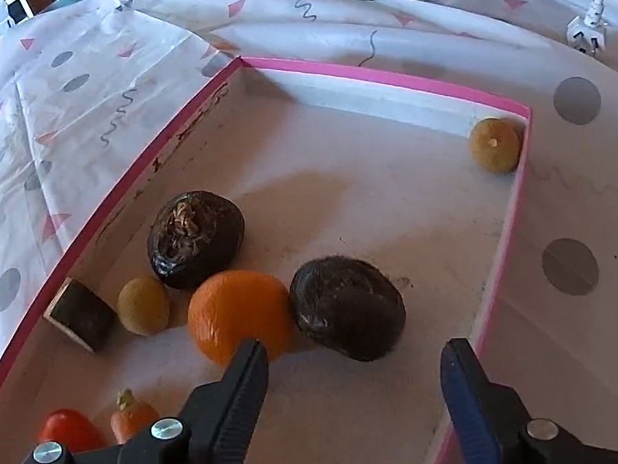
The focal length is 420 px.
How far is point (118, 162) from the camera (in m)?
0.253
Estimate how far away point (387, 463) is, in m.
0.138
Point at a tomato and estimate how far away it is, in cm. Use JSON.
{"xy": [63, 426], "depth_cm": 13.0}
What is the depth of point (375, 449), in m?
0.141
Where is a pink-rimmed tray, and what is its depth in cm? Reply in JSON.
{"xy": [334, 160], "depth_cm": 22.4}
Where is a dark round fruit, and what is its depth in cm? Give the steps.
Location: (345, 305)
Edge pixels: (292, 280), (402, 329)
Span in the image = √((402 − 292)² + (329 − 280)²) = 120 px
True span ≈ 4.3 cm
Distance from the camera = focal length × true span ÷ span in the image = 420 × 4.3 ÷ 120 = 15.1 cm
